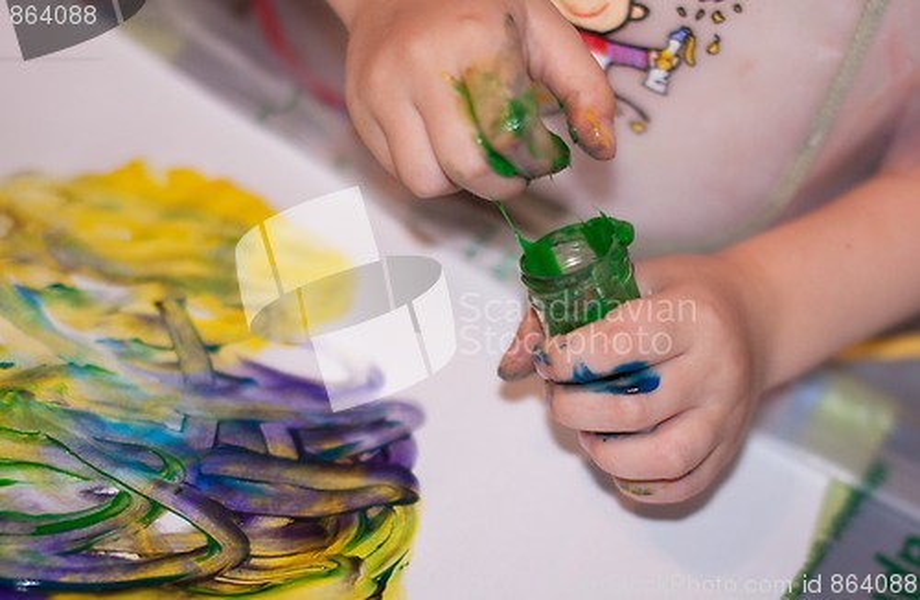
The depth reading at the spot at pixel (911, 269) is 0.59 m.
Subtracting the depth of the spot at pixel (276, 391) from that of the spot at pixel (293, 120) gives 0.09 m.
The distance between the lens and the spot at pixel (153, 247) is 0.59 m.
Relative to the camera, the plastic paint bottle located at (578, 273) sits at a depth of 0.49 m.
